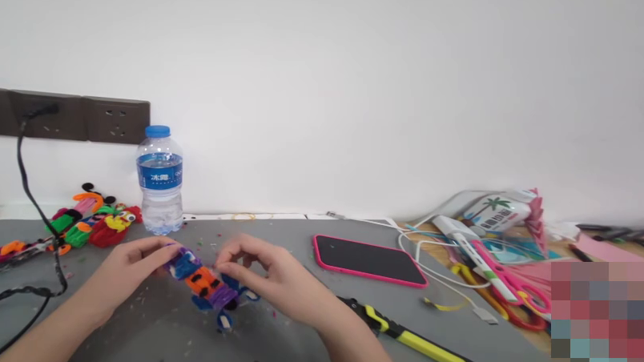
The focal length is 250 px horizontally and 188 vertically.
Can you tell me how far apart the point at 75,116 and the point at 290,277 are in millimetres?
349

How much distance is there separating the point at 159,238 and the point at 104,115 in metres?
0.215

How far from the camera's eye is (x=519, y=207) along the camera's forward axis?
0.643 m

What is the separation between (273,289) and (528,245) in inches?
24.29

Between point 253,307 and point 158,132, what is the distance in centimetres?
30.8

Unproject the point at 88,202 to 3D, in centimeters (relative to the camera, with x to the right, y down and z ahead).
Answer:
(-35.9, 5.7, 30.5)

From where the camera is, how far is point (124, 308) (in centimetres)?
24.8

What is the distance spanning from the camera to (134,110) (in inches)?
9.57

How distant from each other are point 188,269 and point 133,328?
114 mm

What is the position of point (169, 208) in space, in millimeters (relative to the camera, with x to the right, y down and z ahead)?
(-215, 59, 330)

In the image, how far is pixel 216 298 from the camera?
0.243m

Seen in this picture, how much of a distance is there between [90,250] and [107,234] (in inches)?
1.51

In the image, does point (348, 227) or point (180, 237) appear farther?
point (348, 227)

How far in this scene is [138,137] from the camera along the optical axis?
0.274 m

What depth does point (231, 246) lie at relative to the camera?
0.874ft

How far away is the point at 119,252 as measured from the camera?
0.221 meters

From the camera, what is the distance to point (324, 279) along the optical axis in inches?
16.08

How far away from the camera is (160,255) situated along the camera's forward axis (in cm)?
22.8

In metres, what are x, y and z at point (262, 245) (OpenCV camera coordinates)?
(-0.061, 0.089, 0.272)
